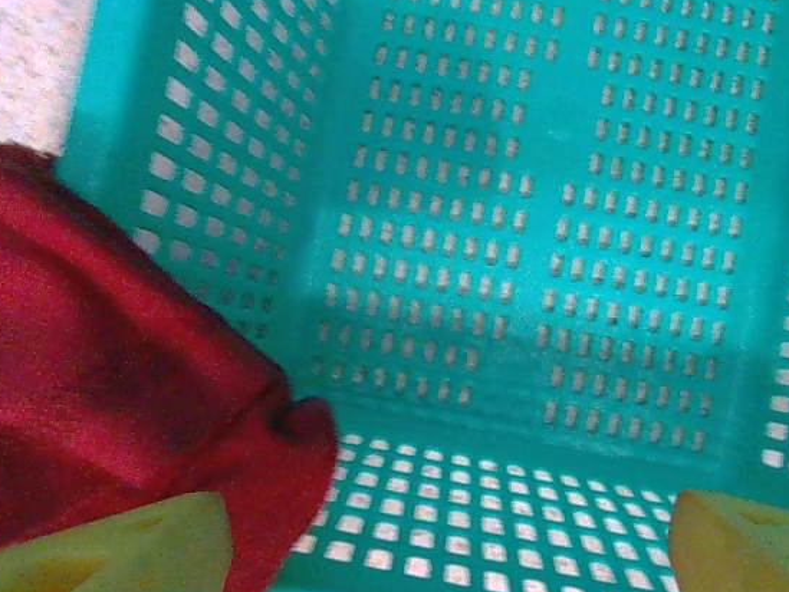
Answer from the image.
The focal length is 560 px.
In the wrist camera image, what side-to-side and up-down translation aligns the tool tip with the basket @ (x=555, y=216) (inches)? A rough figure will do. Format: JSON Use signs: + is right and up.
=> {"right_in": 2, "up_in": 0}
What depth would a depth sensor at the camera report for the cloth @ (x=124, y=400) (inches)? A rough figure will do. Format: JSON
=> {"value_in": 5}
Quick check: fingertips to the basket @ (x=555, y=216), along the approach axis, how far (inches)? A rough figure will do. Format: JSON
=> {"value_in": 6}
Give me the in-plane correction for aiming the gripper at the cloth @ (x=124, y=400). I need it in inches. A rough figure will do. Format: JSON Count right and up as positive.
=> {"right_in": -3, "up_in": 0}
